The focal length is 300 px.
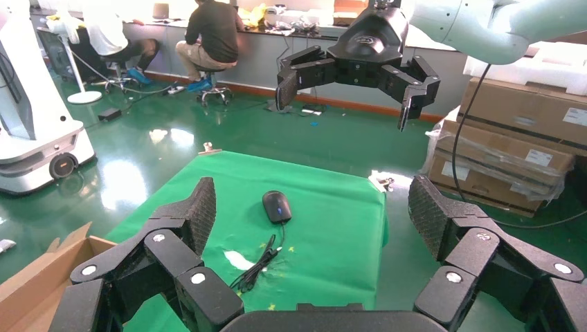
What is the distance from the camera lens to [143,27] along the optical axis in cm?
338.9

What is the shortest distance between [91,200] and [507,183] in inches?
97.05

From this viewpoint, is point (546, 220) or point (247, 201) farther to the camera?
point (546, 220)

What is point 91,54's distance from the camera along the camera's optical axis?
129.83 inches

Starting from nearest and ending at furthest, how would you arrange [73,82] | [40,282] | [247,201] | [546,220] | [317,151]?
[40,282]
[247,201]
[546,220]
[317,151]
[73,82]

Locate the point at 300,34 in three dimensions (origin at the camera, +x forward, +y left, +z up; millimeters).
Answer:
(2904, -63, 1306)

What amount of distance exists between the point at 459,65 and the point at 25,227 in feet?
10.113

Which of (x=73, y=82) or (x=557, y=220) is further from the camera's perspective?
(x=73, y=82)

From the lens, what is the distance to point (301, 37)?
2901 millimetres

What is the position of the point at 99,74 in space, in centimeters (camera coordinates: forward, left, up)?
(333.0, 217.4, 106.6)

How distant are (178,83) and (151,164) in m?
1.779

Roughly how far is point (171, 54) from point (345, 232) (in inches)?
136.76

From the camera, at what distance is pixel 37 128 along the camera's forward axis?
182.3 cm

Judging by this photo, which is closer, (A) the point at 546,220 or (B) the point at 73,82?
(A) the point at 546,220

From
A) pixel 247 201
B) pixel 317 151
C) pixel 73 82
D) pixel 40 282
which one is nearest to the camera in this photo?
pixel 40 282

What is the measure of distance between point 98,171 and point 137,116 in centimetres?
94.7

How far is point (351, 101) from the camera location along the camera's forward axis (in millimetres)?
3145

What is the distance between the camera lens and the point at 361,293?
1.857 feet

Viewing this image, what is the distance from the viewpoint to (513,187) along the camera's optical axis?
172.9 cm

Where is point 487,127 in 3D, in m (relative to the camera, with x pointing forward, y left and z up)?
(1.668, -1.079, 0.235)

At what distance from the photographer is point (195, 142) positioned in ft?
8.122

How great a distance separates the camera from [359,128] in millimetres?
2788

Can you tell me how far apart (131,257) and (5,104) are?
2.384 metres
